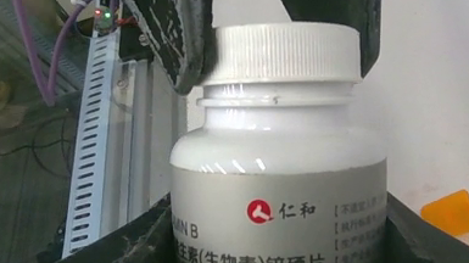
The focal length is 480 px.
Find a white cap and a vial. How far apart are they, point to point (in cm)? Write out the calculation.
White cap: pixel (267, 52), depth ≈ 9.5 cm
Vial: pixel (278, 182), depth ≈ 9.1 cm
Difference in the image plane ≈ 2.6 cm
Depth difference = 9.5 − 9.1 = 0.4 cm
Total distance = √(difference in the image plane² + depth difference²) = √(2.6² + 0.4²) = 2.6 cm
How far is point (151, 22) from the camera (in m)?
0.107
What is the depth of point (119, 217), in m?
0.436
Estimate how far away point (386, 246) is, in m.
0.113
